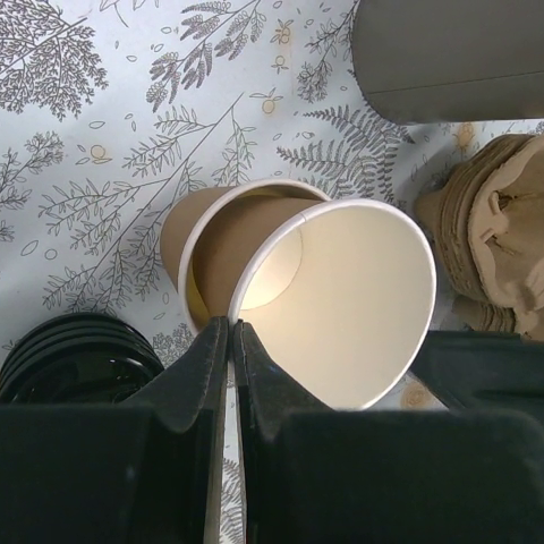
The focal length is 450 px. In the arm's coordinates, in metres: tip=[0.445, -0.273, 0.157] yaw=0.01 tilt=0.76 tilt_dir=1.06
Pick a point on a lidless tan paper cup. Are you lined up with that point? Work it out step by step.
Lidless tan paper cup: pixel (330, 278)
Going straight down, the gripper lands at: (195, 302)
Offset right in the picture ~ 0.064 m
Offset up in the picture ~ 0.004 m
Picture right, in the arm's axes = (cos(yaw), sin(yaw)) = (cos(0.01), sin(0.01)) = (1.000, 0.010)
Picture up, in the arm's axes = (-sin(yaw), cos(yaw)) = (-0.010, 1.000)
Move = offset right * picture right + offset up * picture up = 0.064 * (1.000, 0.010) + 0.004 * (-0.010, 1.000) = (0.064, 0.005) m
New position = tip + move = (0.445, -0.273) + (0.064, 0.005) = (0.509, -0.268) m
Distance to move = sqrt(0.064**2 + 0.005**2) = 0.064 m
Lined up (within 0.02 m)? 0.064 >= 0.02, so no
